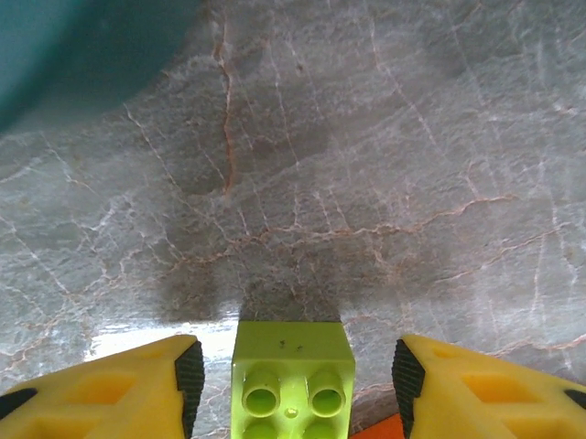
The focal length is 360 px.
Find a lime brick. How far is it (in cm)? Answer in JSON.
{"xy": [291, 351], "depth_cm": 9.3}
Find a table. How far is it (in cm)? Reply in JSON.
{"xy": [384, 165], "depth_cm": 9.8}
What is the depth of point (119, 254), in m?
0.099
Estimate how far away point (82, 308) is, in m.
0.102
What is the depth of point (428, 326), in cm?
11.1
